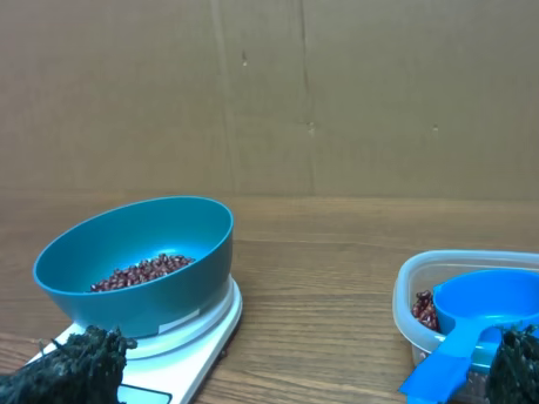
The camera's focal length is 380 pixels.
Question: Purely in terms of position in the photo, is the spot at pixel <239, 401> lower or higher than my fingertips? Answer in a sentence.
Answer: In the photo, the spot at pixel <239, 401> appears lower than the fingertips.

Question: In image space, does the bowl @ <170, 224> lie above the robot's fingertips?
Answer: Yes.

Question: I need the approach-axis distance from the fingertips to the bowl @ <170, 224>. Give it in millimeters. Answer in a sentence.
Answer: In the pointing direction, the distance still to close between the jaws and the bowl @ <170, 224> is 300 millimeters.

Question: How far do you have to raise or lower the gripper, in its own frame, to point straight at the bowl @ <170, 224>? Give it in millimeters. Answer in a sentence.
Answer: The gripper's vertical error to the bowl @ <170, 224>, expressed in its own frame, is 118 millimeters down.

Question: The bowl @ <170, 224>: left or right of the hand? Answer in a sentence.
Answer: Relative to my fingers, the bowl @ <170, 224> is on my left.

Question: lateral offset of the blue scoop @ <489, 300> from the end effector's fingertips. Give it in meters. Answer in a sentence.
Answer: Lining my fingers up with the blue scoop @ <489, 300> takes a sideways move of 0.144 meters right.

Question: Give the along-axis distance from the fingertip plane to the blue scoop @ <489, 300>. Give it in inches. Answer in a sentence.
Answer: Only counting the approach direction, the blue scoop @ <489, 300> is forward of the fingertip plane by 7.2 inches.

